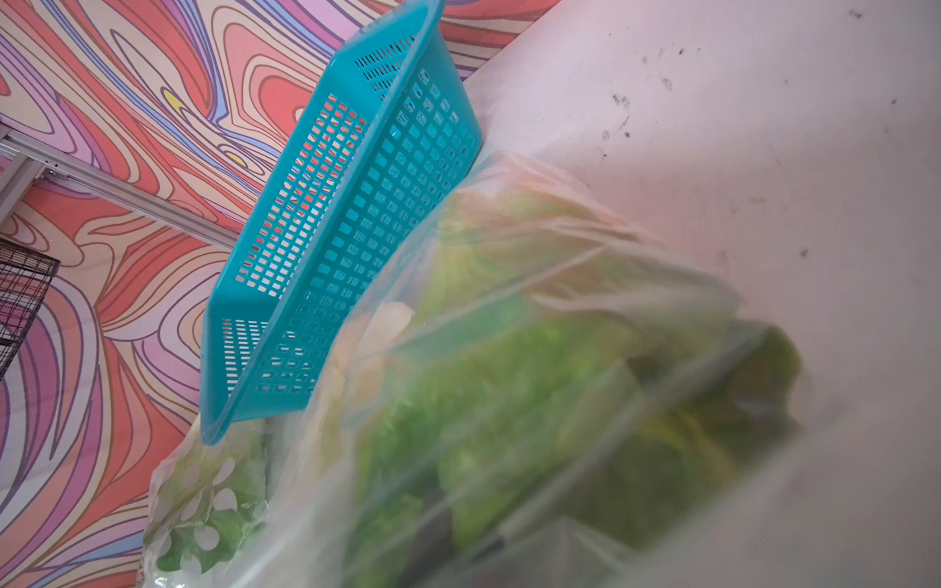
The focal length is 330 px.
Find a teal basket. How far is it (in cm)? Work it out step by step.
Pixel: (383, 145)
Opposite edges: (241, 420), (441, 34)
Apparent size = sqrt((441 - 241)^2 + (420 - 34)^2) = 435 px
Actual size: about 30.3 cm
Distance from the camera = focal length * actual size / apparent size = 330 * 30.3 / 435 = 23.0 cm
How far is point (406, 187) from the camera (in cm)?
26.9
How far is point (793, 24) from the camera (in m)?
0.17
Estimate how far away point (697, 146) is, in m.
0.17
